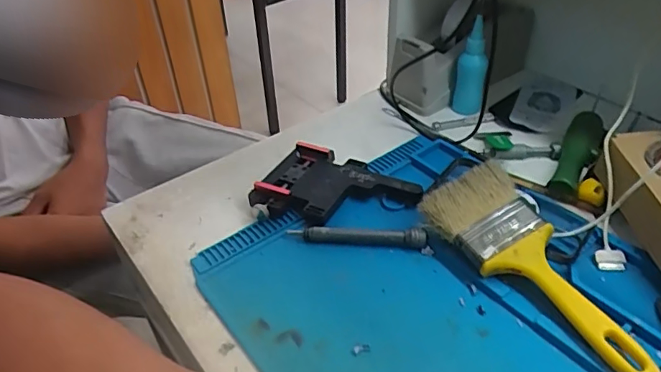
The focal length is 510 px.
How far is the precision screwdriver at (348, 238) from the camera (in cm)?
47.2
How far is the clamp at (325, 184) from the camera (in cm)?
51.3
